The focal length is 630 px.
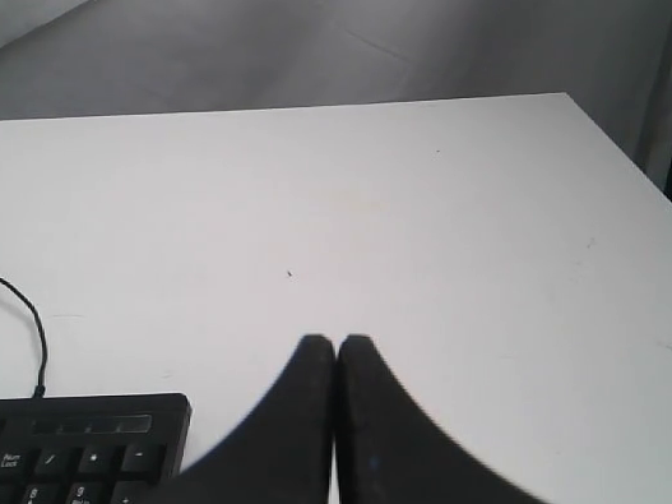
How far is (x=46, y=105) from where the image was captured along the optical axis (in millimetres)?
931

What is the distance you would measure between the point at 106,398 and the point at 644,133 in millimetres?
964

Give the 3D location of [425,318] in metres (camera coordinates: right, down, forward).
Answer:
(0.057, 0.042, 0.403)

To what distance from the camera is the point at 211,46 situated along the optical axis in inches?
35.42

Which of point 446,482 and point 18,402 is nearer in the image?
point 446,482

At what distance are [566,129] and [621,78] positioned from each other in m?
0.402

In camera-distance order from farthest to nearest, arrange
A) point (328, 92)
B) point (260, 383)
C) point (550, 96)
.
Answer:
point (328, 92), point (550, 96), point (260, 383)

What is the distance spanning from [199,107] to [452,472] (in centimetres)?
94.5

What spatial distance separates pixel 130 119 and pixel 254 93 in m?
0.307

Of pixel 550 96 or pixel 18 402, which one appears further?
pixel 550 96

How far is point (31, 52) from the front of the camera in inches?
34.79

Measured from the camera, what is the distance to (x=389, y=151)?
60.0cm

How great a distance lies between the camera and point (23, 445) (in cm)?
29.4

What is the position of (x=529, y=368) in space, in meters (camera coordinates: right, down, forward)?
(0.112, 0.067, 0.368)

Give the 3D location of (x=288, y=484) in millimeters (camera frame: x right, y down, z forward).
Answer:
(-5, 24, 66)

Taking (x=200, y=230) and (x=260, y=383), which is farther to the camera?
(x=200, y=230)

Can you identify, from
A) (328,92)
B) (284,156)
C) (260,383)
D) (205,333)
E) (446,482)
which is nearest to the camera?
(446,482)

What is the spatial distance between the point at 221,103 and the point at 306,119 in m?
0.332

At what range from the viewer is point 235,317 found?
1.331 ft

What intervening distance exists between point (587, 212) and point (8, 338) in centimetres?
42.8

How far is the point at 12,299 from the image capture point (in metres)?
0.426

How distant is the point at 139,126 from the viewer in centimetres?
65.5

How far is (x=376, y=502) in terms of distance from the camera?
62mm
